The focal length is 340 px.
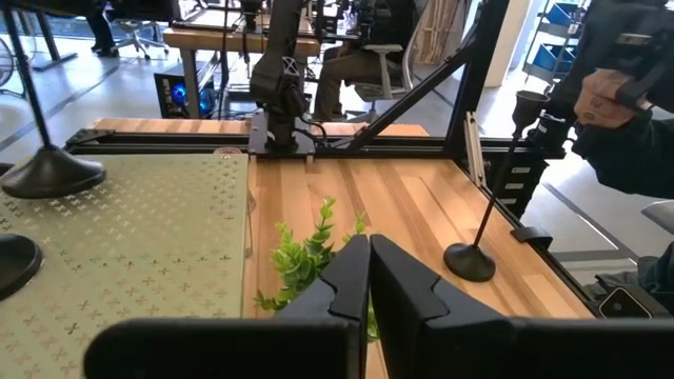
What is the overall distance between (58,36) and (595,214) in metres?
6.07

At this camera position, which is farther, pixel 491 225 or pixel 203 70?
pixel 203 70

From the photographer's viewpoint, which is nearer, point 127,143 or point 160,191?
point 160,191

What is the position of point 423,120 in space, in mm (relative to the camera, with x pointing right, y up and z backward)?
(867, 741, -3498)

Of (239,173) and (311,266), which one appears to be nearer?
(311,266)

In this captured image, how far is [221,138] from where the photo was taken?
0.72 m

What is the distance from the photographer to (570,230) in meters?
2.34

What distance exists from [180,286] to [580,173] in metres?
3.74

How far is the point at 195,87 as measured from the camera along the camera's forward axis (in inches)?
75.98

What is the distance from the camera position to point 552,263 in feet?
1.68

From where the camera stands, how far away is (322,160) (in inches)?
28.89

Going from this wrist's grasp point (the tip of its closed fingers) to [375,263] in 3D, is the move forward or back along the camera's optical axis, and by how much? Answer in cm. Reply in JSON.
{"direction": "back", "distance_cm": 2.0}

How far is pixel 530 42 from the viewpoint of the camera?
189.17 inches

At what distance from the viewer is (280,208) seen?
0.57 m

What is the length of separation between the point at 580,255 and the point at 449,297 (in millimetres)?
2549

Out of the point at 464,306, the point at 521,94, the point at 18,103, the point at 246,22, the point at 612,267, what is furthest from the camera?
the point at 18,103

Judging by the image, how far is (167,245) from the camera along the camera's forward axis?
0.881 feet

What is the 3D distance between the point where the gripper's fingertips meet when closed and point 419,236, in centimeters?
44.9

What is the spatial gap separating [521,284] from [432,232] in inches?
5.75

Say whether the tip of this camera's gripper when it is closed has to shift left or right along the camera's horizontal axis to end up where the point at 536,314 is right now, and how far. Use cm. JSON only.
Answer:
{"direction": "right", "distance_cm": 23.8}

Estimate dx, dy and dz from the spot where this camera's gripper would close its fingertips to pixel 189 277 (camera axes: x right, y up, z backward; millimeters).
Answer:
(-118, -42, -134)

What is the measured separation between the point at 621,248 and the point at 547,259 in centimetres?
227.5

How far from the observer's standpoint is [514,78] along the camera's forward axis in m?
5.10

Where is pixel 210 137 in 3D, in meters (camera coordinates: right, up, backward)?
(-0.273, 0.117, -0.718)

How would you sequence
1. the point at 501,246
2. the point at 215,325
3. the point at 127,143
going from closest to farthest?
the point at 215,325, the point at 501,246, the point at 127,143

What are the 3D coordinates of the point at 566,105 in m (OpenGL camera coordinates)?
(0.511, 0.196, -0.761)

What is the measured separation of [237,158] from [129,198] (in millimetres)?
121
